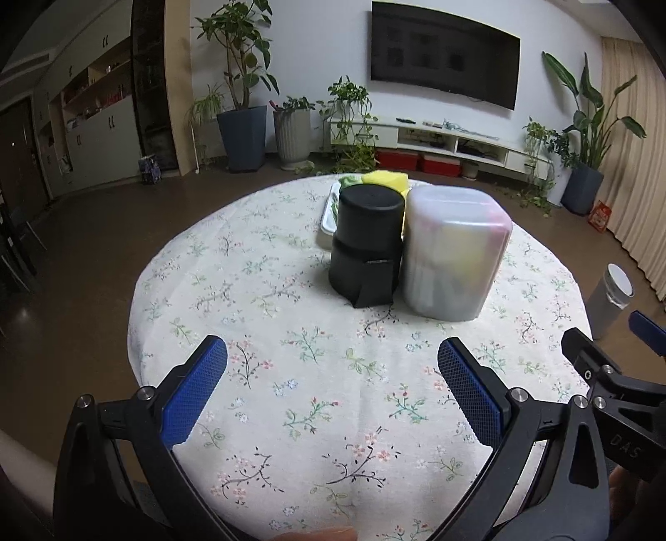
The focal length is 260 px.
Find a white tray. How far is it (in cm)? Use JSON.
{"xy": [327, 216], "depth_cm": 37.8}
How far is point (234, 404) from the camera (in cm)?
19.2
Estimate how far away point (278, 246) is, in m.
0.37
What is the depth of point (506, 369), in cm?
21.0
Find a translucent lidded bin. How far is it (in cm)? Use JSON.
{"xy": [454, 253], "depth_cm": 21.9}
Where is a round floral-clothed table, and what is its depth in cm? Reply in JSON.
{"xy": [316, 375], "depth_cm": 22.0}
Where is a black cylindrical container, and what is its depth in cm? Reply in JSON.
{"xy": [367, 243], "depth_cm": 25.2}
